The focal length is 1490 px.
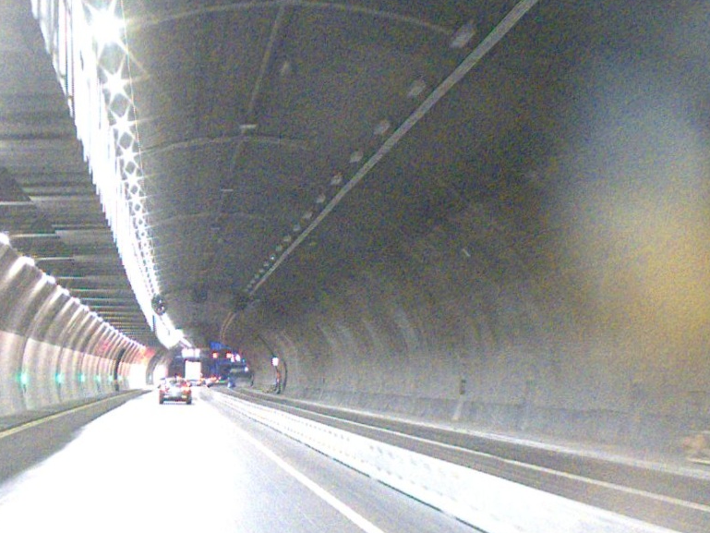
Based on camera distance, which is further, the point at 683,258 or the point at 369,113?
the point at 369,113

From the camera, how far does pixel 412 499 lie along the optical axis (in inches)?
745

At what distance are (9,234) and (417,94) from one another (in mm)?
12906

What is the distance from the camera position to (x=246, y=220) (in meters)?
66.1

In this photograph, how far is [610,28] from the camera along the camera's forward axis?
2462 centimetres

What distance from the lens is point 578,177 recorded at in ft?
107

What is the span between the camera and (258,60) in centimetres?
3297

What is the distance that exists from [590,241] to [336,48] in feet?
25.2

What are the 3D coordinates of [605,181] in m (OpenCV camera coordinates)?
(5.09, -1.64, 31.41)

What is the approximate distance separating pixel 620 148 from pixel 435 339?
98.9ft

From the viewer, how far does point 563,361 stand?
133 ft

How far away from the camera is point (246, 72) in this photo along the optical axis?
3416cm

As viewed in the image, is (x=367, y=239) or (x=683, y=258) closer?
(x=683, y=258)

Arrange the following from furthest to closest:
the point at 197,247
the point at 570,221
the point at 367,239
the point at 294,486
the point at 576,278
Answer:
the point at 197,247, the point at 367,239, the point at 576,278, the point at 570,221, the point at 294,486

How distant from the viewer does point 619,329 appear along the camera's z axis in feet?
117

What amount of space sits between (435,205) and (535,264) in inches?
197

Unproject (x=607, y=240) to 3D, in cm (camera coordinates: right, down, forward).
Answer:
(558, -53, 3400)

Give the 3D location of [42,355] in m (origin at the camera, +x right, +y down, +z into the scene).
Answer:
(-15.03, 4.01, 70.56)

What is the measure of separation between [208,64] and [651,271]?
34.2 feet

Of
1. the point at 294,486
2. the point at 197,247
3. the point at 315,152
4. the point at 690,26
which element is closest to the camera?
the point at 294,486

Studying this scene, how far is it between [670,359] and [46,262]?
24351 mm

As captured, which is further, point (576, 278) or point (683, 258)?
point (576, 278)

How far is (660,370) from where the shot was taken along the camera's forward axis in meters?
33.0
